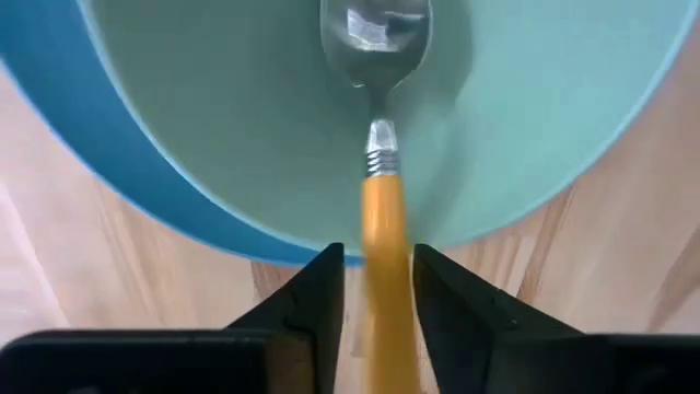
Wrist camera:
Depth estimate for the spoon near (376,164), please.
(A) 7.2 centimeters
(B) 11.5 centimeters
(B) 11.5 centimeters
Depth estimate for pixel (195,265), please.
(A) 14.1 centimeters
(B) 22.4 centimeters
(B) 22.4 centimeters
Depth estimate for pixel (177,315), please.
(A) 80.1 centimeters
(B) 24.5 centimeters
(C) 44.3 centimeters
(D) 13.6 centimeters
(B) 24.5 centimeters
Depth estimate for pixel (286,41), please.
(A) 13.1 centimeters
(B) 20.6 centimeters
(A) 13.1 centimeters
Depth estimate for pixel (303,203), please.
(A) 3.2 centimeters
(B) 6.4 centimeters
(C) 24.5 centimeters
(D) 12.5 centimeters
(D) 12.5 centimeters
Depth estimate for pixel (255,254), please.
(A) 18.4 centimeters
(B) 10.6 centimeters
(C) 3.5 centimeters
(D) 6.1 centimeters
(A) 18.4 centimeters
